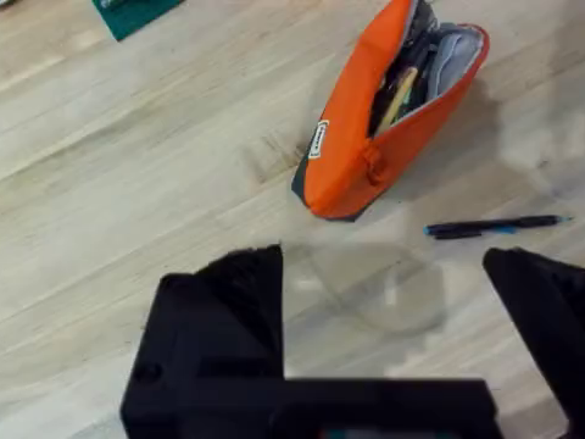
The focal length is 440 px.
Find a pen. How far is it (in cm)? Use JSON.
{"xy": [452, 231], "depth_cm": 45.0}
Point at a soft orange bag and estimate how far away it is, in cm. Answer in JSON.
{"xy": [352, 165], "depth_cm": 38.4}
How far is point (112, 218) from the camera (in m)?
0.472
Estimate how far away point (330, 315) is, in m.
0.452
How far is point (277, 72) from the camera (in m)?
0.482
